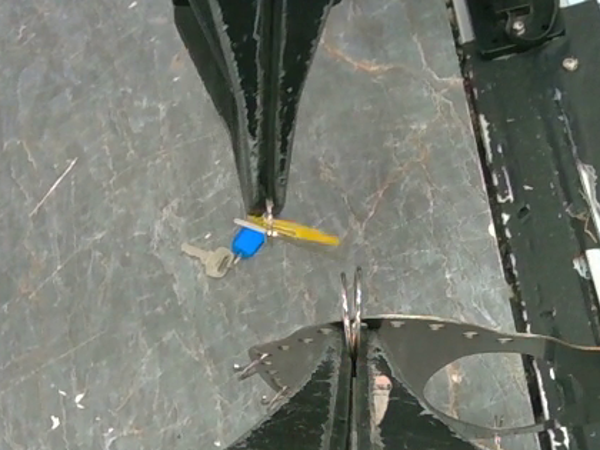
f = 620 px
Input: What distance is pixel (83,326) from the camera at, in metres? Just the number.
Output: 0.515
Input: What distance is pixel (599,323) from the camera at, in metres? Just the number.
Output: 0.369
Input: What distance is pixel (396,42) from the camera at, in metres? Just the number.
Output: 0.544
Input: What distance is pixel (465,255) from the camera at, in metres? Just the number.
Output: 0.423
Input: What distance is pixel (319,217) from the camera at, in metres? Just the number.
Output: 0.483
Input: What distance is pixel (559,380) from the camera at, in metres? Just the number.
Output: 0.361
